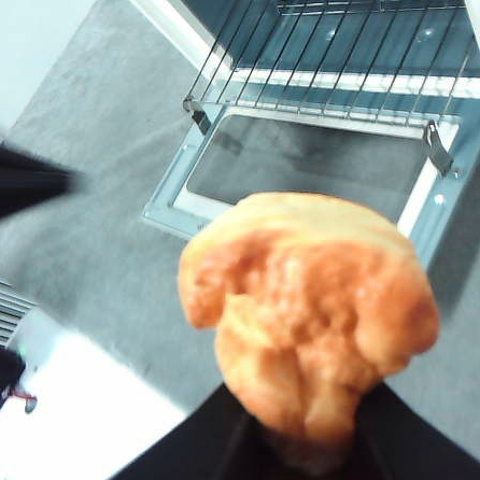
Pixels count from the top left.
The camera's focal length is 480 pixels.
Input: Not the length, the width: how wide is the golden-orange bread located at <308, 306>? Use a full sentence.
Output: The estimated width of the golden-orange bread located at <308, 306> is 4.2 cm.
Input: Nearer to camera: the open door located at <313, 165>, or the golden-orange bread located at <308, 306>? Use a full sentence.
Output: Comparing the open door located at <313, 165> and the golden-orange bread located at <308, 306>, the smaller distance from the camera belongs to the golden-orange bread.
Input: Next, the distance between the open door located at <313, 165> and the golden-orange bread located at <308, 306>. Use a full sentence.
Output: In the real scene, the open door located at <313, 165> and the golden-orange bread located at <308, 306> are separated by 37.5 cm, point to point.
